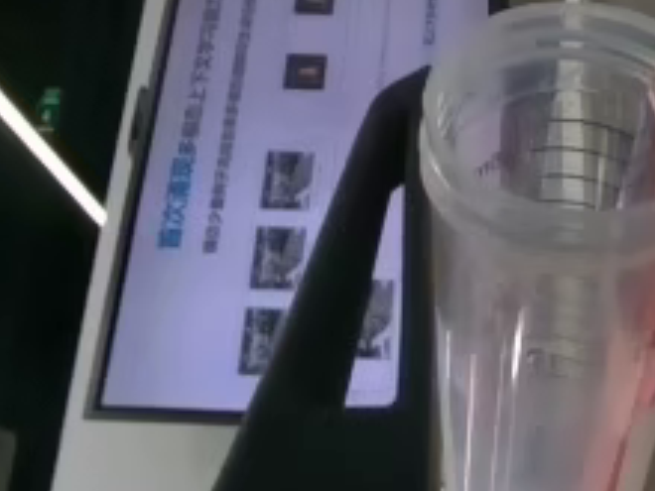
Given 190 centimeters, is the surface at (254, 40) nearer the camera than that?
Nope.
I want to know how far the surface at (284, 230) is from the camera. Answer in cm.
Estimated at 303.0 centimeters.
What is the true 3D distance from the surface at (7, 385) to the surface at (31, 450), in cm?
49.9 centimeters or so.
